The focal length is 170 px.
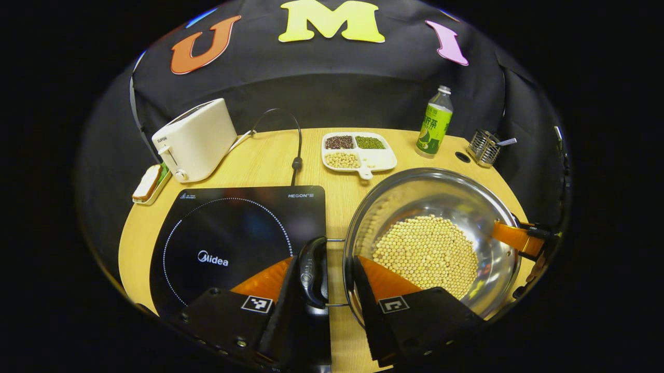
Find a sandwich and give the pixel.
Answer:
[151,183]

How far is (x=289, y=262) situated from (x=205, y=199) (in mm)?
183

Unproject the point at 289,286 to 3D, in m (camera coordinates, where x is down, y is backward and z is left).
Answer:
(0.074, -0.091, 0.027)

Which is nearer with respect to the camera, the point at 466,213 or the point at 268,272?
the point at 268,272

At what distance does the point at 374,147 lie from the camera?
35.5cm

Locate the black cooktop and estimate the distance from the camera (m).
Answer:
(233, 238), 0.160 m

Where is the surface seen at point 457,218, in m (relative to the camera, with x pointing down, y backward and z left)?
(0.054, -0.208, -0.208)

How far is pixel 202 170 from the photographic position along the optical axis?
0.275 m

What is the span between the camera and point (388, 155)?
0.330 m

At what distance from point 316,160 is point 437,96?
12.70 inches

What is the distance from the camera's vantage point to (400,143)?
39.4cm

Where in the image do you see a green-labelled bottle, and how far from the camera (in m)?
[434,123], 0.283 m

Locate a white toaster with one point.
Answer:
[194, 139]

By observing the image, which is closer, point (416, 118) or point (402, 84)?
point (402, 84)

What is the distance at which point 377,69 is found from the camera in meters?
0.386

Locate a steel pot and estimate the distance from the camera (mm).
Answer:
(433,236), 199 mm

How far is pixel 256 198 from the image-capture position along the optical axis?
0.207 metres

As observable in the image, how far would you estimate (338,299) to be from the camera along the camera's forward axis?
0.153m

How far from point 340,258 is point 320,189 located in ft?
0.345

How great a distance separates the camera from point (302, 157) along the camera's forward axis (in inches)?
13.74

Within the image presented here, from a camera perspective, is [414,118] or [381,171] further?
[414,118]

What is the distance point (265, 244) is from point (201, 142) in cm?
28.3

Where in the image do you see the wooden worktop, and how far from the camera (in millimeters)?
(270,157), 353 millimeters
